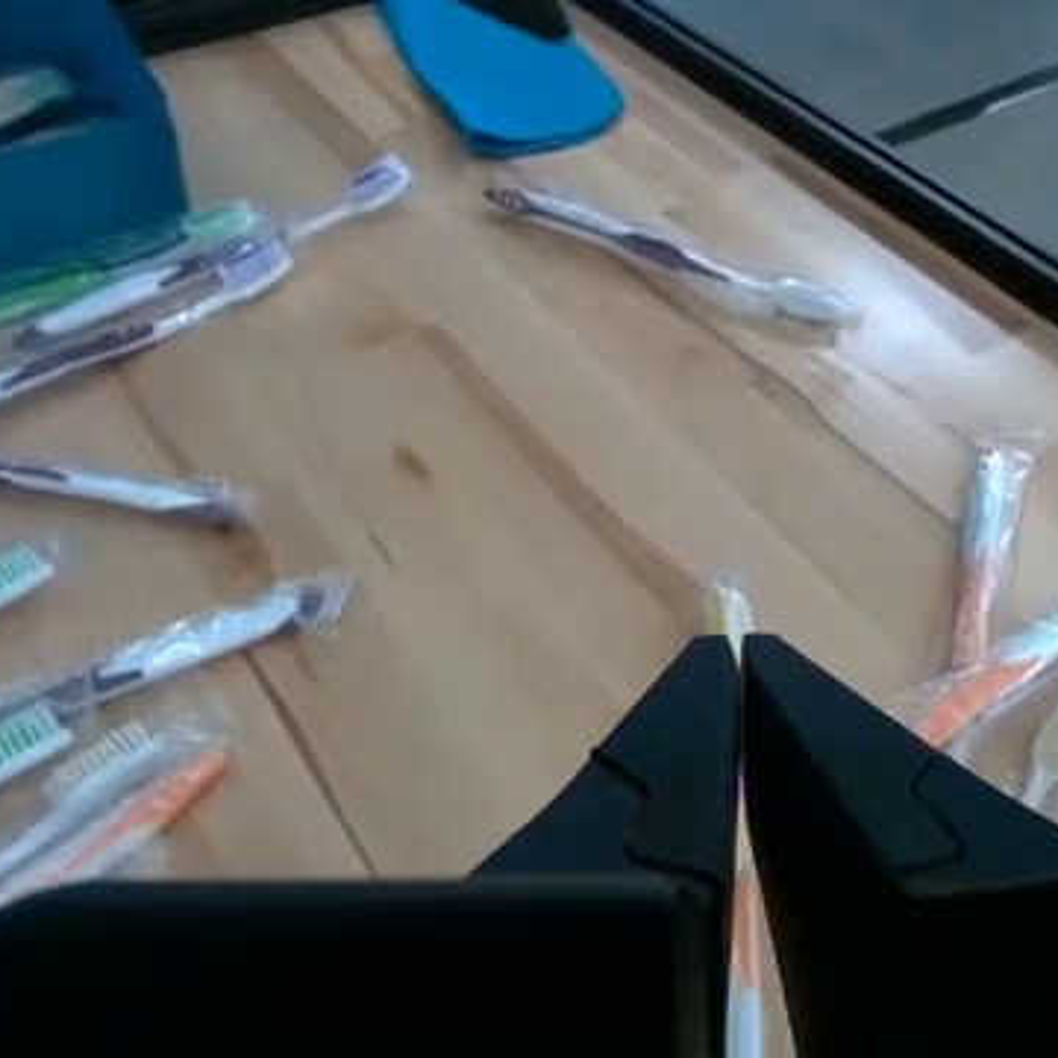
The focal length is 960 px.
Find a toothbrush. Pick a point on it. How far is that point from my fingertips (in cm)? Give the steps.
Where the fingertips would meet: pixel (759, 685), depth: about 10.9 cm
Toothbrush: pixel (765, 295), depth: about 42.8 cm
Forward = object depth - fingertip depth = 42.8 - 10.9 = 31.9 cm
Right of the fingertips: about 3.4 cm
Down from the fingertips: about -11.9 cm
Total distance = sqrt(forward^2 + right^2 + down^2) = sqrt(31.9^2 + 3.4^2 + (-11.9)^2) = 34.2 cm
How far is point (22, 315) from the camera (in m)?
0.393
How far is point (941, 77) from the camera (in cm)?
239.5
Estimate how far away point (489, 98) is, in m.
0.522
